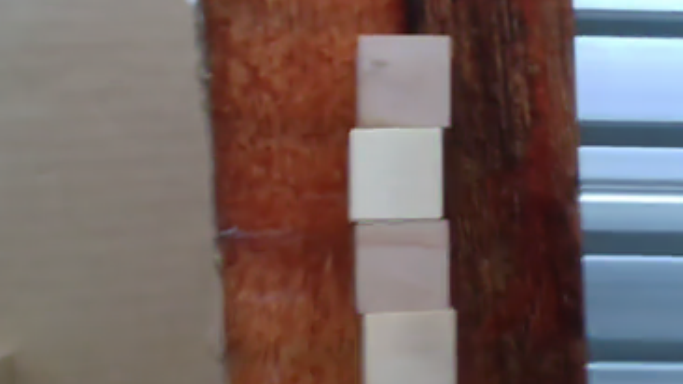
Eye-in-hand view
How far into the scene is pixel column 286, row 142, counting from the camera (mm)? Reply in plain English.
Measured from the camera, pixel column 286, row 142 is 301 millimetres away.

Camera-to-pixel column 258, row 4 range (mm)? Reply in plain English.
In this image, the depth of pixel column 258, row 4 is roughly 301 millimetres.

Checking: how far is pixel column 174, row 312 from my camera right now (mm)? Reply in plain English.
From where the picture was taken, pixel column 174, row 312 is about 293 millimetres away.

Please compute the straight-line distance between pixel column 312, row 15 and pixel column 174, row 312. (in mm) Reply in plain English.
The segment joining pixel column 312, row 15 and pixel column 174, row 312 has a length of 115 millimetres.

